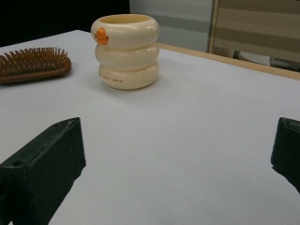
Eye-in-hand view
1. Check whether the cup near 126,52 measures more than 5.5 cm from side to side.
Yes
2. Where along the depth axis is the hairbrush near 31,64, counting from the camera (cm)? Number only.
35.6
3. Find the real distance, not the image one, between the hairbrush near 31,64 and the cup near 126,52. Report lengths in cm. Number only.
18.9
